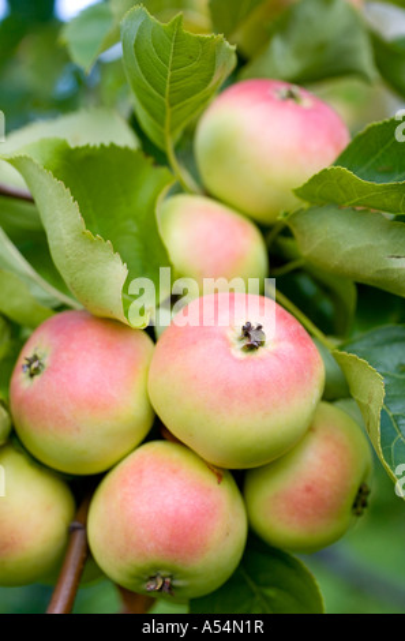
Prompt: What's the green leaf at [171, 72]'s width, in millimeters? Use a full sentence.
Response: To fit around the green leaf at [171, 72], the fingers should spread 40 mm.

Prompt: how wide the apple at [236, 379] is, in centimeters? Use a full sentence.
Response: The real width of the apple at [236, 379] is roughly 6.2 cm.

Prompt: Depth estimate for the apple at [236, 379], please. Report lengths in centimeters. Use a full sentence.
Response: The z-distance from the camera to the apple at [236, 379] is 40.8 cm.

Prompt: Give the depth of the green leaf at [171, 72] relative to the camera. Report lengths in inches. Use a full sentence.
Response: Looking through the camera, the green leaf at [171, 72] is about 17.4 in away.

